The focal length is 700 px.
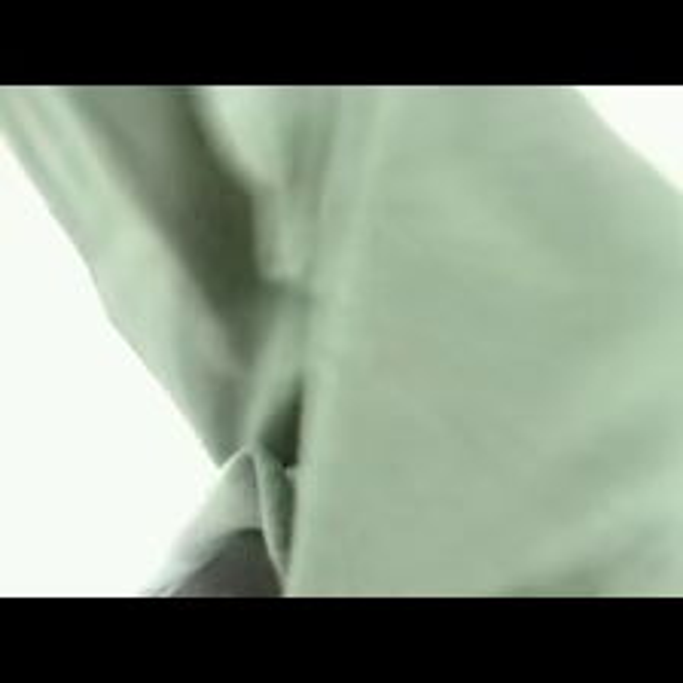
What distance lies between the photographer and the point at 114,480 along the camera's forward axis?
1.939ft

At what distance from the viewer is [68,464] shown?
0.635m

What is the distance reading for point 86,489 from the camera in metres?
0.613

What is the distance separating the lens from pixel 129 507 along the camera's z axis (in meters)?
0.571

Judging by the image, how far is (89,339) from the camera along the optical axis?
641 mm

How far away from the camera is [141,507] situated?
56.2cm
